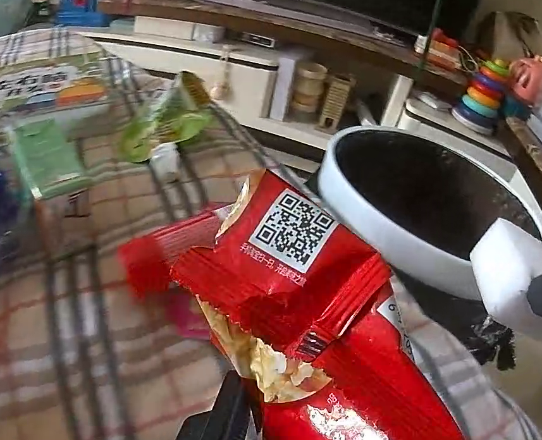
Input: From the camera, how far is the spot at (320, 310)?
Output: about 3.0 inches
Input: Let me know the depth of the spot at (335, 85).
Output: about 46.5 inches
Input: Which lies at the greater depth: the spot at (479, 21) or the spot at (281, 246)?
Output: the spot at (479, 21)
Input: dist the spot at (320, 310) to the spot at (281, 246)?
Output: about 0.7 inches
